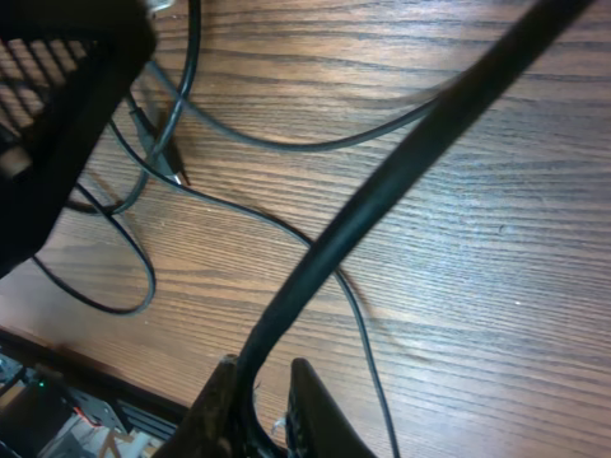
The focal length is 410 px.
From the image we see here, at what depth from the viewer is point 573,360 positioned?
192 millimetres

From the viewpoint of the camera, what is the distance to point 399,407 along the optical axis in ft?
0.86

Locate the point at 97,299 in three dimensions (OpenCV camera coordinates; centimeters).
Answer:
(-18.4, 6.2, 35.1)

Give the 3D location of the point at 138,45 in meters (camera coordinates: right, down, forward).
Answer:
(-0.050, -0.055, 0.120)

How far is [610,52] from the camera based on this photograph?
125 mm

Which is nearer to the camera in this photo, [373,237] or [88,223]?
[373,237]

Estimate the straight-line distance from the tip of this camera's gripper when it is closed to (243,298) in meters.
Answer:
0.17

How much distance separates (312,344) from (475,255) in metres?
0.12

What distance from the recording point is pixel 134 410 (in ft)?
1.37

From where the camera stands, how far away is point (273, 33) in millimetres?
158

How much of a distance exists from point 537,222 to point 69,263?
0.34 meters

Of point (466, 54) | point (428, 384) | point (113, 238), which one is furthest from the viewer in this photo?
point (113, 238)

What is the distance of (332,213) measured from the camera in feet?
0.65

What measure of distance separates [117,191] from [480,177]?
0.674ft

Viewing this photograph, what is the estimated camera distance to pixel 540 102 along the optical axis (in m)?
0.14

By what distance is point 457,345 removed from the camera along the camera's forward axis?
0.702 ft

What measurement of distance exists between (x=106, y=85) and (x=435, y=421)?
253mm

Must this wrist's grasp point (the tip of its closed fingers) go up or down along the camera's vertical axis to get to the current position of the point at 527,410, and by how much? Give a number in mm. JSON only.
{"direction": "down", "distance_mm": 59}

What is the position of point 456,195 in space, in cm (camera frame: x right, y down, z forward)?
(5.9, -1.3, 16.8)

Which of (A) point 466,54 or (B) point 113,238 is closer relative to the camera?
(A) point 466,54

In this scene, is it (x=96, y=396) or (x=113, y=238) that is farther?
(x=96, y=396)

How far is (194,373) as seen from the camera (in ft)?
1.17

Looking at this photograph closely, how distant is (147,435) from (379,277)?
14.89 inches

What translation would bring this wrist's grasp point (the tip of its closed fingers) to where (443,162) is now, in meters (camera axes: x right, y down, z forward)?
(0.060, -0.060, 0.067)

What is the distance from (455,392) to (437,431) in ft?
0.15

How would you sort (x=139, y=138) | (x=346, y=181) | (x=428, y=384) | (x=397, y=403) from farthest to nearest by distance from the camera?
(x=397, y=403)
(x=428, y=384)
(x=139, y=138)
(x=346, y=181)

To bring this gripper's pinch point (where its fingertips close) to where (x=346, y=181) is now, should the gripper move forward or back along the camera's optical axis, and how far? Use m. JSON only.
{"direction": "forward", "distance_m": 0.089}
